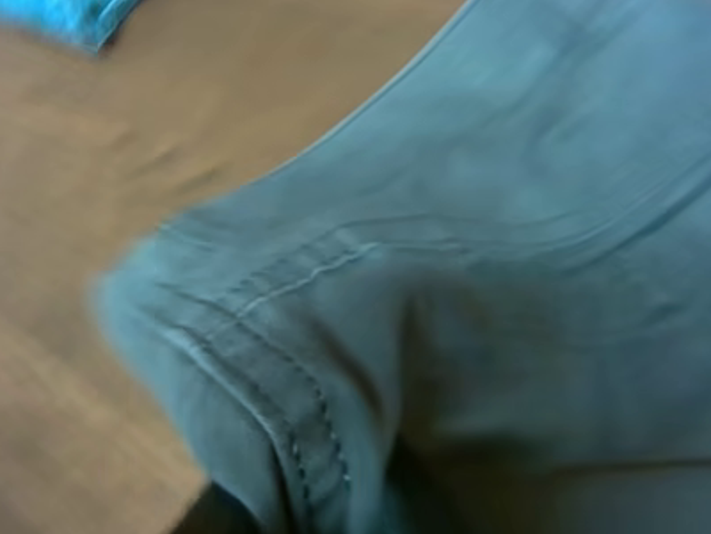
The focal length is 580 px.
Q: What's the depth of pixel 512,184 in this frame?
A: 21.7 cm
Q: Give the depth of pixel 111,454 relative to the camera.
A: 25.5 cm
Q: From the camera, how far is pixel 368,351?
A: 21.4 cm
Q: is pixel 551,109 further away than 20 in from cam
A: No
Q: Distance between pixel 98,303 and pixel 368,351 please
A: 14.2 cm
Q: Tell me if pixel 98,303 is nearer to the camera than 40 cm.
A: Yes
